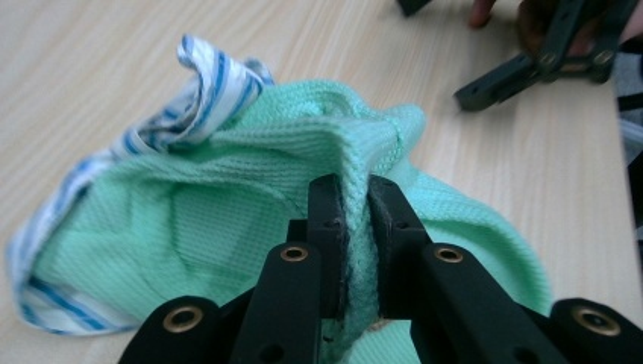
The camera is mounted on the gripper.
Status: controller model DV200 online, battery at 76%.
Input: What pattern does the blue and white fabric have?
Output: The blue and white fabric has stripes.
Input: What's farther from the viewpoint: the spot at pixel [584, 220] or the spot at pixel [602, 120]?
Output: spot at pixel [602, 120]
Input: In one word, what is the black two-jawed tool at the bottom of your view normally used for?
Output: Gripping
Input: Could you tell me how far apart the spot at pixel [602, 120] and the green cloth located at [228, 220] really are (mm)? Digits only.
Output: 254
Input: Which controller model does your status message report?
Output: The status message reports controller model DV200.
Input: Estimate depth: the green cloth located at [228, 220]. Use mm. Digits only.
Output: 125
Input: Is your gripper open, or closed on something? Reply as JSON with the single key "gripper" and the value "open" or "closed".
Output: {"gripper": "closed"}
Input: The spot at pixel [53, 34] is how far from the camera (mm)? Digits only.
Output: 191
